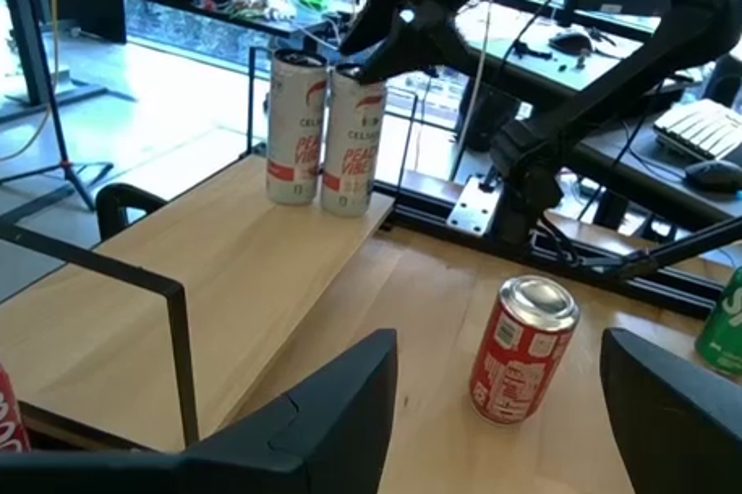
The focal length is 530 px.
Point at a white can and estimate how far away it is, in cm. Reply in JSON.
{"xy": [298, 67], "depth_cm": 51.2}
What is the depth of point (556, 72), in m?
1.030
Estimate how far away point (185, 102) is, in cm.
308.7
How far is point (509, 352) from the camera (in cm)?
40.2
